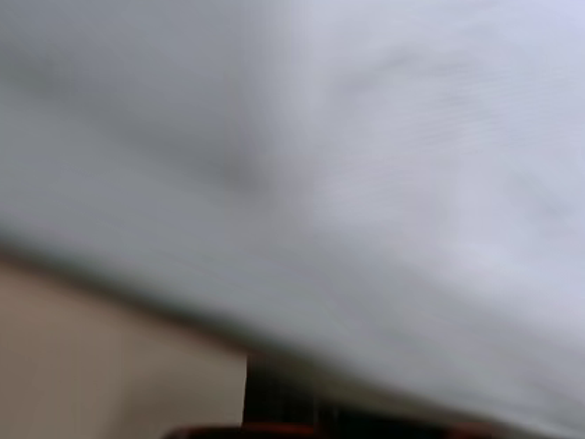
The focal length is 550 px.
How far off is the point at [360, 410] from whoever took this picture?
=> The camera is 62 mm from the point at [360, 410].
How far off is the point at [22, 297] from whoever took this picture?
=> The camera is 115 mm from the point at [22, 297].
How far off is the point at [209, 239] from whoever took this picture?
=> The camera is 99 mm from the point at [209, 239].
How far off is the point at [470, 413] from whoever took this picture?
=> The camera is 78 mm from the point at [470, 413].
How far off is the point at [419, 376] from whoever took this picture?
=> The camera is 81 mm from the point at [419, 376].
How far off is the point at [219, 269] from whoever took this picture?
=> The camera is 89 mm from the point at [219, 269].
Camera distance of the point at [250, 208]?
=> About 88 mm from the camera.
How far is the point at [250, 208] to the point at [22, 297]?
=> About 59 mm.
